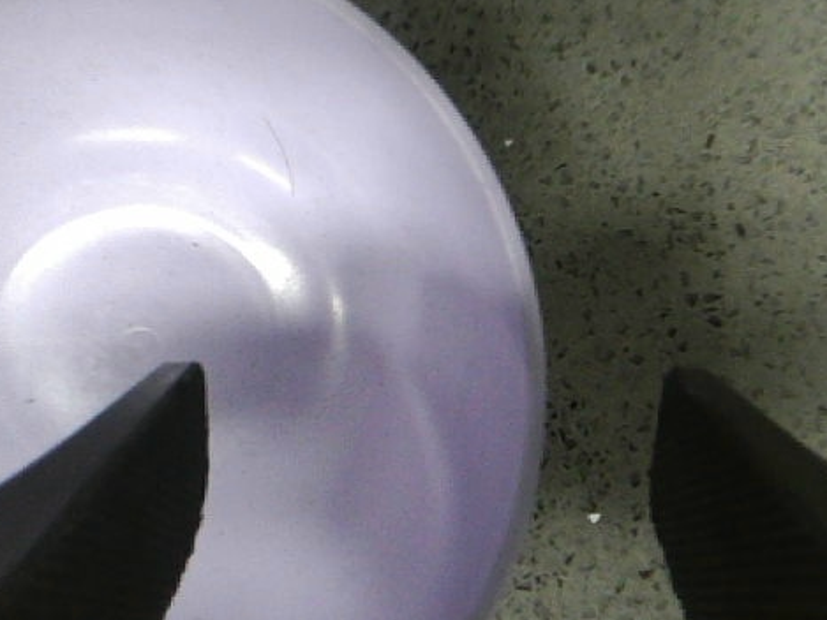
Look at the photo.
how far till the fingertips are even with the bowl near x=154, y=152 57mm
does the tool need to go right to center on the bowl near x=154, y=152 no
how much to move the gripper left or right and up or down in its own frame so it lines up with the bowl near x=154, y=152 left: 52mm; up: 23mm
